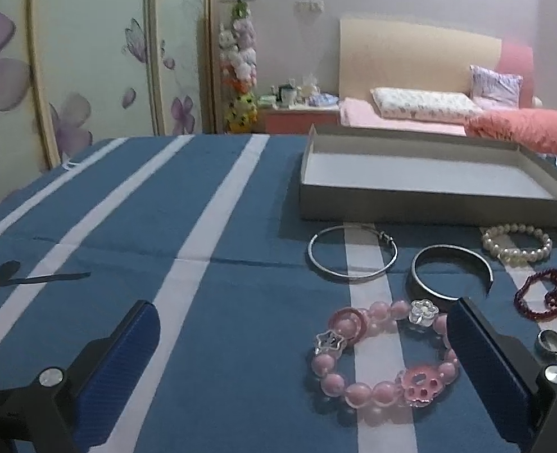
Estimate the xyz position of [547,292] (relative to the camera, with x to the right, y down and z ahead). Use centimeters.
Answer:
(19.9, 5.3, 19.8)

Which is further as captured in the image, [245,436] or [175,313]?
[175,313]

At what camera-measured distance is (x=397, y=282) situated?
0.23 metres

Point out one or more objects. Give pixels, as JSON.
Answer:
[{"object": "pink bead bracelet", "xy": [383, 361]}]

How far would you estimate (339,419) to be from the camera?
14.7 cm

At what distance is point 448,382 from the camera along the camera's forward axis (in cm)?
15.2

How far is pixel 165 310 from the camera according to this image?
0.707 feet

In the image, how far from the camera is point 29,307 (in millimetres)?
207

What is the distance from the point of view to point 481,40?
1.82 meters

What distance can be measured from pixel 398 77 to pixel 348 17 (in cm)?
53.0

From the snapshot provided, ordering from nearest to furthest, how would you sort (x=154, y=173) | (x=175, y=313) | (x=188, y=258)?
(x=175, y=313) → (x=188, y=258) → (x=154, y=173)

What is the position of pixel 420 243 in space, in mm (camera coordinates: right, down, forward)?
(117, 15, 271)

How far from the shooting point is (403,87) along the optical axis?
2059mm

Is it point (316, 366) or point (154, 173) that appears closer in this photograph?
point (316, 366)

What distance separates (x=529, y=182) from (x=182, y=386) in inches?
18.14

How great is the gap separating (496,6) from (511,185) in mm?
2355

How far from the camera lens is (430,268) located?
0.24 metres

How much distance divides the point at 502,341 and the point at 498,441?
10.1cm
